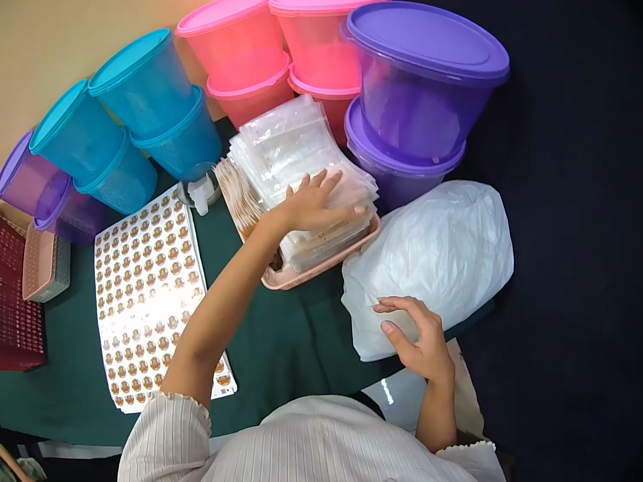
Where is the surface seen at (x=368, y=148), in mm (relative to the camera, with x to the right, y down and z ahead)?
(73, -139, 377)

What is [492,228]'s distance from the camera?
0.364m

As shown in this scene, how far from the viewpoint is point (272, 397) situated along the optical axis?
42.4cm

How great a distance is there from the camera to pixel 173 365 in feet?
0.756

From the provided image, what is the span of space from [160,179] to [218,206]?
23.5cm

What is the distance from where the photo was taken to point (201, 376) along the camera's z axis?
232 mm

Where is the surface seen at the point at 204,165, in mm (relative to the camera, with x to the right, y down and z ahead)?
(-288, -189, 589)

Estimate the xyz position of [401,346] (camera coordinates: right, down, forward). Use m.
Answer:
(0.089, 0.115, 0.263)

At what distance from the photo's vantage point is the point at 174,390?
0.674ft

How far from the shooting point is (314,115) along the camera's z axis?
417 millimetres

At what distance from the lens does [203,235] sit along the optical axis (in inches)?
21.64

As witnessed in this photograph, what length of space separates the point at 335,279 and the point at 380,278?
5.29 inches

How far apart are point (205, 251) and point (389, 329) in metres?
0.423

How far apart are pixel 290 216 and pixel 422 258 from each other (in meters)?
0.185

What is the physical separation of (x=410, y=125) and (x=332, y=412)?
400mm

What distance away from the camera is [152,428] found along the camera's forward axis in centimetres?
15.5

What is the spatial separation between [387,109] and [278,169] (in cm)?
20.9

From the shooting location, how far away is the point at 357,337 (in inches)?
15.07
